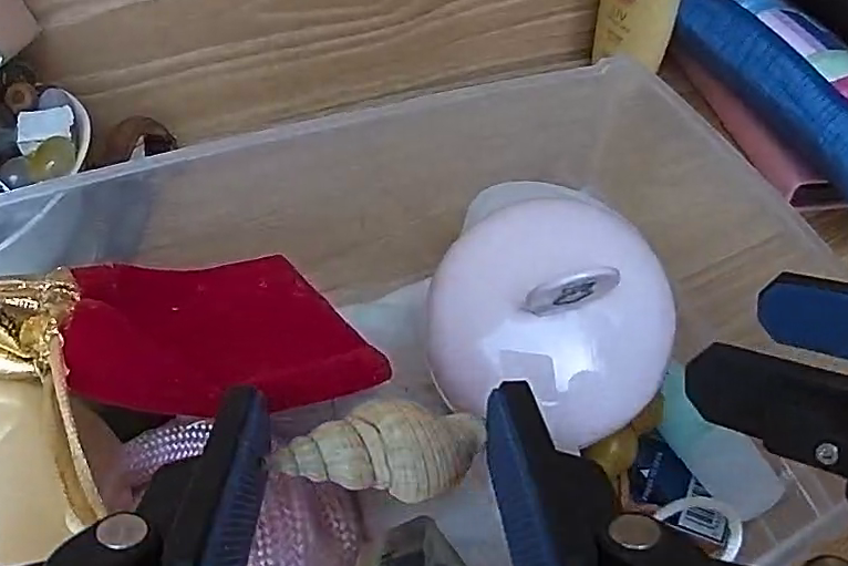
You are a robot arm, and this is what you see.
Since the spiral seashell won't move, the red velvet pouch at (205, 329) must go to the right in the image to meet it.
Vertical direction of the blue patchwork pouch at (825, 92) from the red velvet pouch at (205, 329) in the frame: up
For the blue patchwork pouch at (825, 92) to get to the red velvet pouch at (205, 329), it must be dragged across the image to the left.
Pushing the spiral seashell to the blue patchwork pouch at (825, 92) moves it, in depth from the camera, farther
